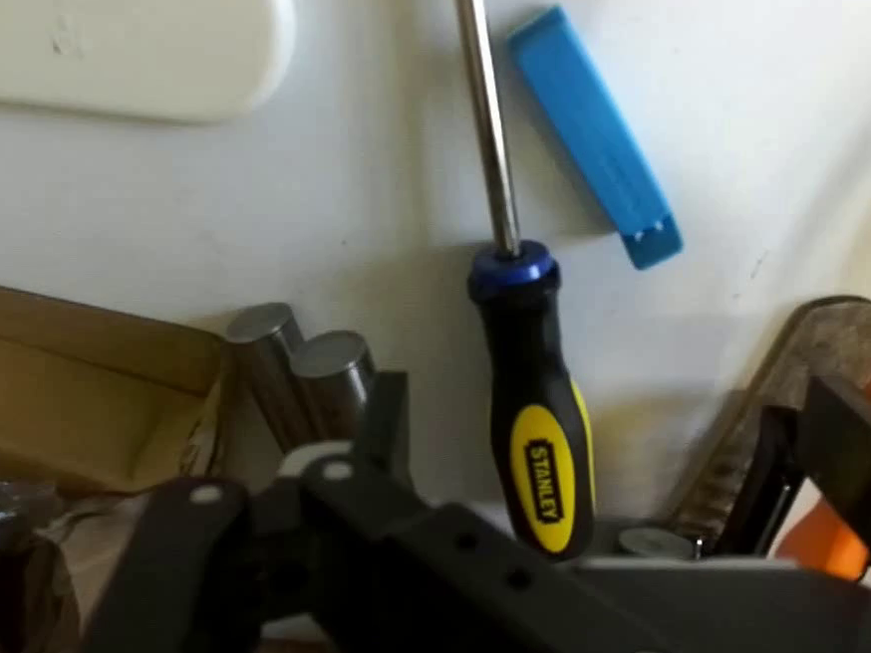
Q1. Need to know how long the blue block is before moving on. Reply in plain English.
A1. Around 0.061 meters, longest side.

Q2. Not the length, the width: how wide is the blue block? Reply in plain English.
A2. It's about 0.014 meters across.

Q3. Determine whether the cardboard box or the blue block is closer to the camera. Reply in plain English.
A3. It's the blue block.

